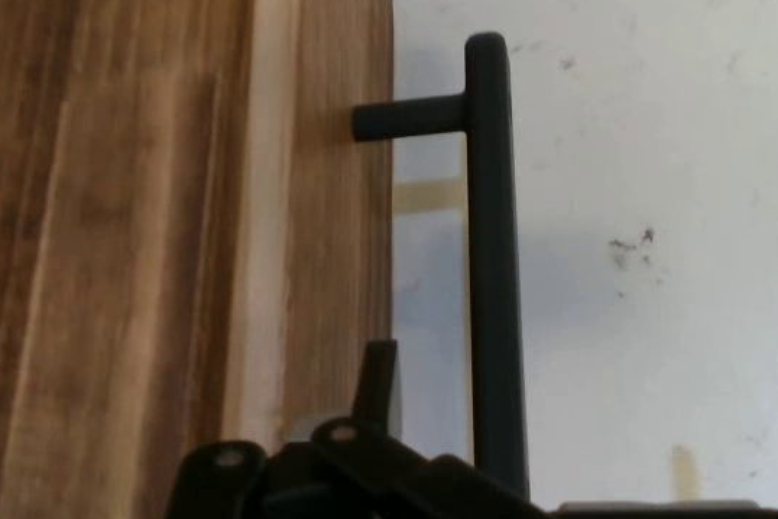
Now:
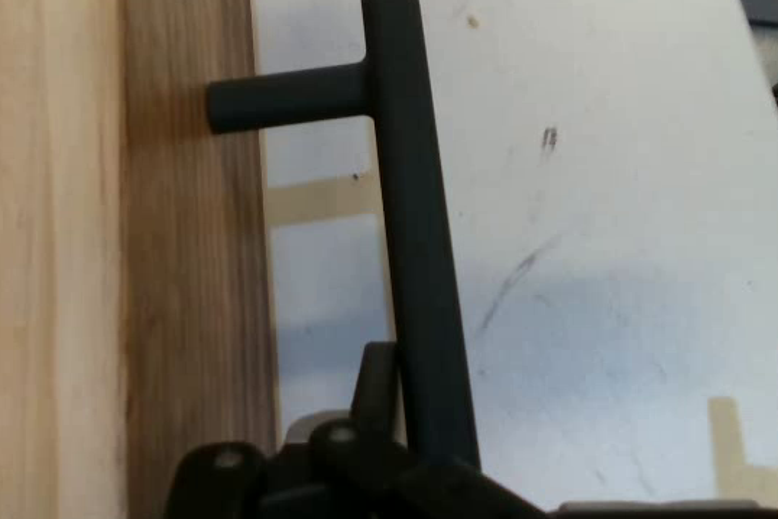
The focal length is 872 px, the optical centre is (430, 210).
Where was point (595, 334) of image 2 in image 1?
out of view
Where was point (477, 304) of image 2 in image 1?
out of view
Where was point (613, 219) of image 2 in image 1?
out of view
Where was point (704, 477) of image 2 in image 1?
out of view
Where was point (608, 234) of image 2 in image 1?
out of view
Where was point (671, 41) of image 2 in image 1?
out of view
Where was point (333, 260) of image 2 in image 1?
out of view
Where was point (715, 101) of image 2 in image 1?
out of view
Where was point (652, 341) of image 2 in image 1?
out of view
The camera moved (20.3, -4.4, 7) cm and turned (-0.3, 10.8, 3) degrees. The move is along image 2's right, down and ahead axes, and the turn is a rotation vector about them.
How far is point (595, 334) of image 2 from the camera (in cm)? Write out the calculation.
Match in image 1: out of view, so can't triangulate
Estimated depth: about 25.4 cm
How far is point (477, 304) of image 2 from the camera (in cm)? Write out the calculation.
Match in image 1: out of view, so can't triangulate
Estimated depth: about 26.0 cm
